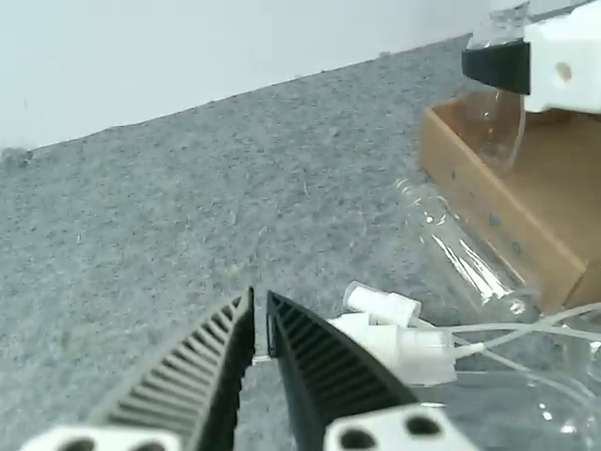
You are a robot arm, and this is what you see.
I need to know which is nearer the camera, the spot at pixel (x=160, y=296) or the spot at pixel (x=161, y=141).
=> the spot at pixel (x=160, y=296)
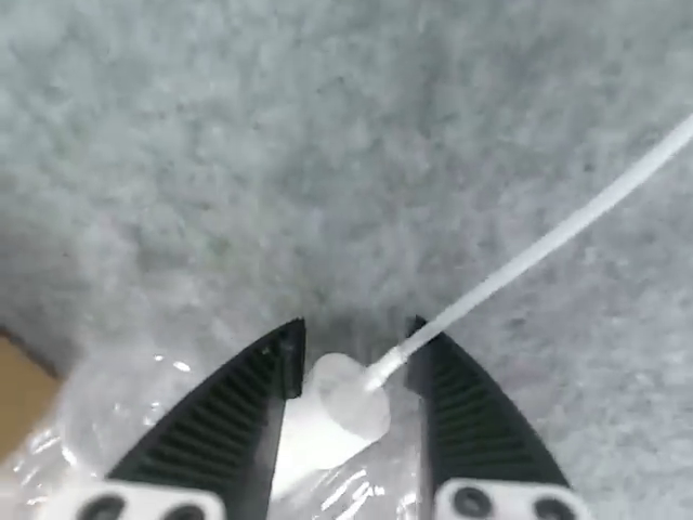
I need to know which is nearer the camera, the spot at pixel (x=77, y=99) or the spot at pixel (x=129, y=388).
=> the spot at pixel (x=77, y=99)
